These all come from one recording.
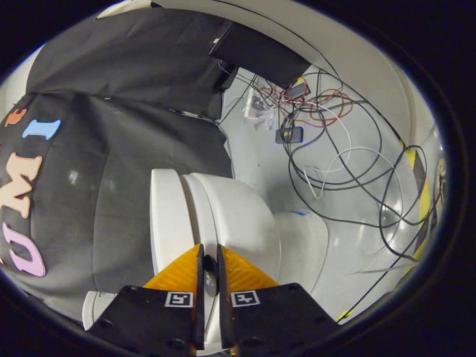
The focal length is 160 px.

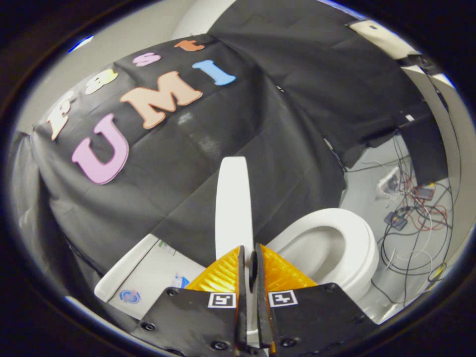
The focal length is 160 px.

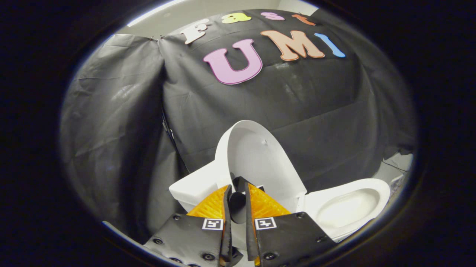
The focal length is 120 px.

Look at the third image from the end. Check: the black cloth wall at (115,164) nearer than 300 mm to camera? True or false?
false
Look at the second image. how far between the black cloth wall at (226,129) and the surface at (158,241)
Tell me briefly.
Just about 606 mm.
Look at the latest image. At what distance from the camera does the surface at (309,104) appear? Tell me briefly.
About 525 mm from the camera.
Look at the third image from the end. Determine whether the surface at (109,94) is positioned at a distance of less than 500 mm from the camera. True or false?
false
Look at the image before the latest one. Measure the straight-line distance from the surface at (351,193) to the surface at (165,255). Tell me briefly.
The distance is about 989 mm.
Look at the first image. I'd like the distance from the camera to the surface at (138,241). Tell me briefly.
It's about 503 mm away.
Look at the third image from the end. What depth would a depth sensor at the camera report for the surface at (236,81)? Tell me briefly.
The camera is 855 mm from the surface at (236,81).
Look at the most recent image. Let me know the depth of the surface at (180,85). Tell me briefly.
Looks like 591 mm.
